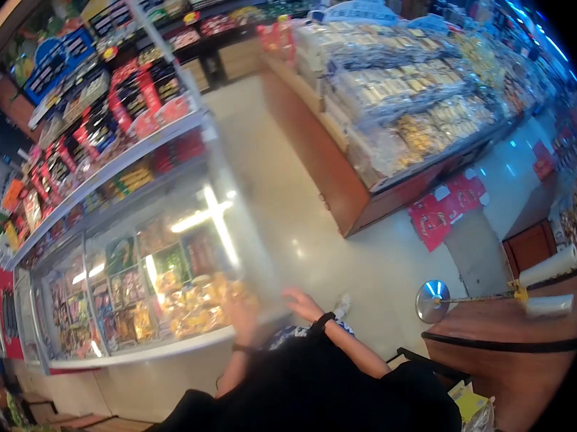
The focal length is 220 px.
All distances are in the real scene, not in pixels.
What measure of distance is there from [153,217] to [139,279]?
1.124 feet

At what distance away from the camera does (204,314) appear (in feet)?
2.30

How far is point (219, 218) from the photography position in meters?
0.79

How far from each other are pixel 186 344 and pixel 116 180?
0.82 meters

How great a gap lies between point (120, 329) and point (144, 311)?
8.03 inches

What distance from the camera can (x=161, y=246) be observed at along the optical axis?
1004mm

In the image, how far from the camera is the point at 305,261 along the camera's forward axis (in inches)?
79.27

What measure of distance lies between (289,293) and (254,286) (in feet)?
0.60

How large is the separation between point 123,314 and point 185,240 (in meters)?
0.53

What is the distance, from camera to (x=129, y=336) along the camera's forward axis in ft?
2.52

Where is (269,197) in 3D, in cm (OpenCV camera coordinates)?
(-17.9, -18.2, 212.1)

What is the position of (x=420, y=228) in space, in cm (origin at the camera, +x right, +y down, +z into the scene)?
(109.4, 10.0, 158.9)

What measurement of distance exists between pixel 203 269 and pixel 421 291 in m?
1.60

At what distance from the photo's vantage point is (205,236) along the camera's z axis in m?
0.96

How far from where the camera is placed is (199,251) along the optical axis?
37.35 inches

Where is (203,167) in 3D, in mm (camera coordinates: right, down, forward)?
(-373, -216, 913)

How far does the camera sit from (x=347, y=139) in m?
0.98

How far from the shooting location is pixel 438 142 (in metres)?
0.87
